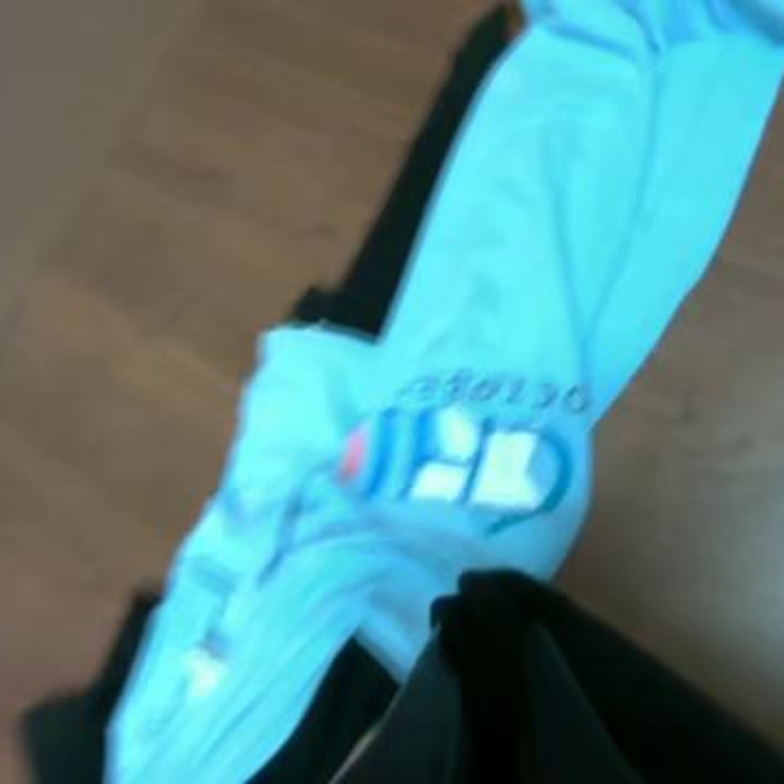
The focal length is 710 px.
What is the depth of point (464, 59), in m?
0.47
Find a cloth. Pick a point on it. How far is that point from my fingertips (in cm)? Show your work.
Where the fingertips would meet: at (492, 644), depth: about 9.5 cm
Cloth: at (406, 478), depth: about 39.8 cm
Forward = object depth - fingertip depth = 39.8 - 9.5 = 30.3 cm
Right of the fingertips: about -5.1 cm
Down from the fingertips: about 1.4 cm
Straight-line distance = sqrt(forward^2 + right^2 + down^2) = sqrt(30.3^2 + (-5.1)^2 + 1.4^2) = 30.8 cm
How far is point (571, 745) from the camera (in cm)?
6.0
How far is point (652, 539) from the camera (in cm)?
39.2
